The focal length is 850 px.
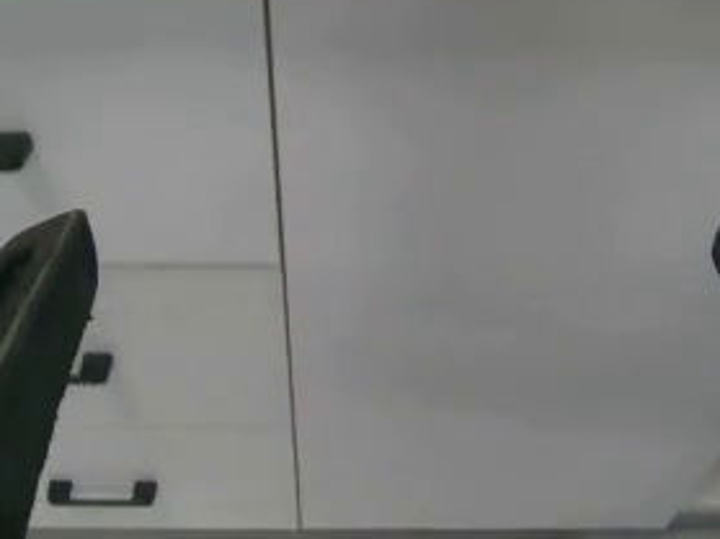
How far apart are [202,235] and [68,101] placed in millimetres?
120

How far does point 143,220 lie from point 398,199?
5.94 inches

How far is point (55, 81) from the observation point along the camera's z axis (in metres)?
0.416

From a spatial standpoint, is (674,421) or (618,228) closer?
(618,228)

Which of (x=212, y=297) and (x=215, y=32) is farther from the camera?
(x=212, y=297)

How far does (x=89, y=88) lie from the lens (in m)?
0.419

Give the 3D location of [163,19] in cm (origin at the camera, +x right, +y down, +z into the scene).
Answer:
(-9.1, -11.5, 38.8)

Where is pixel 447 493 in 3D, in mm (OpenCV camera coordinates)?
(83, 218, 822)

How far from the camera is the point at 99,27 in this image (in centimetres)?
39.1

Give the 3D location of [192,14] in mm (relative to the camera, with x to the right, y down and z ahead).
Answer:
(-78, -117, 386)

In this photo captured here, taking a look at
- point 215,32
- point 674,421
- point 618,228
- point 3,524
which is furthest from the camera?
point 674,421

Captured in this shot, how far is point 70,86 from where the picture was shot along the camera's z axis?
0.419 m

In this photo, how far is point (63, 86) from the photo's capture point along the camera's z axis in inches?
16.43

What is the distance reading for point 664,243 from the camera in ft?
1.757

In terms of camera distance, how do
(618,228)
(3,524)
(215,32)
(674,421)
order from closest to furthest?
(3,524)
(215,32)
(618,228)
(674,421)

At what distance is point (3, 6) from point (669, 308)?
1.498ft

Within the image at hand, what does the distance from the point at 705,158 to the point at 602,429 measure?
1.054 feet

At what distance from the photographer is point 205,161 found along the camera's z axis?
463 mm

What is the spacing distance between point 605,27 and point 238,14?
171mm

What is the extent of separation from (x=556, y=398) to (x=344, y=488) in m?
0.235

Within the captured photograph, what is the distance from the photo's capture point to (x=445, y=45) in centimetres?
40.6

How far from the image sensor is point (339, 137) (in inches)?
17.81
